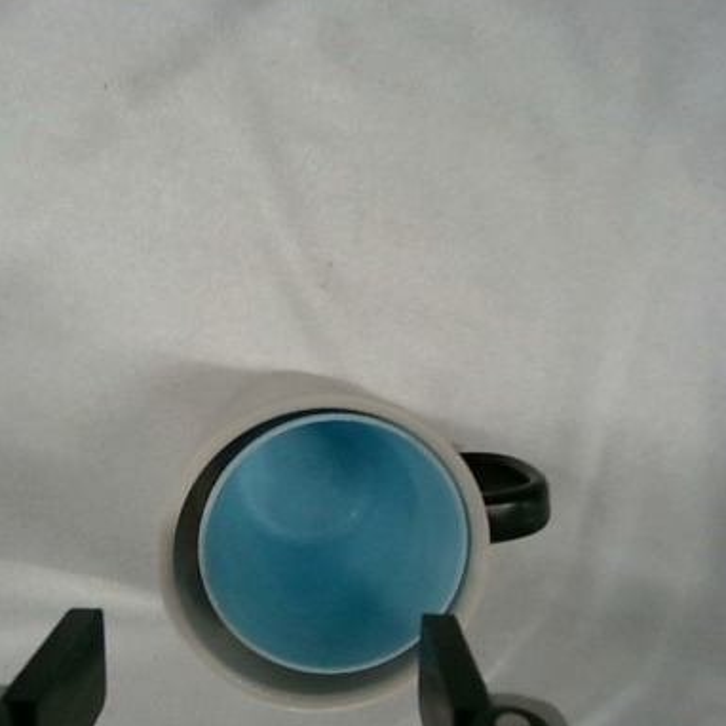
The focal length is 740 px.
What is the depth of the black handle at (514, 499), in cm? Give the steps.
Real span ≈ 3.3 cm
Endpoints: (499, 454), (527, 535)
Span in pixels = √((527 - 499)² + (535 - 454)²) = 86 px
Depth = focal length · real span / span in pixels = 740 · 3.3 / 86 = 28.4 cm
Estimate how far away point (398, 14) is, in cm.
27.3
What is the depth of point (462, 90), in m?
0.279
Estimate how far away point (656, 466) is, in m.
0.305
